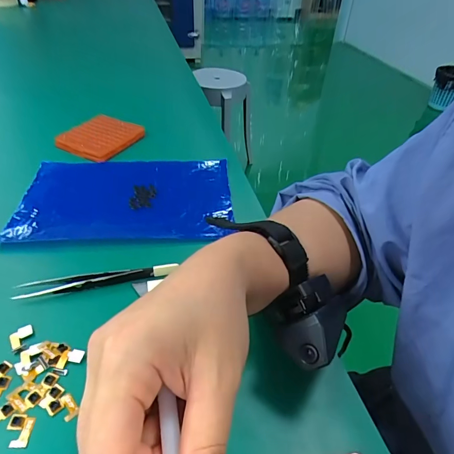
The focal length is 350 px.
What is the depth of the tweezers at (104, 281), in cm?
29.1
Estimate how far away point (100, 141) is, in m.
0.464
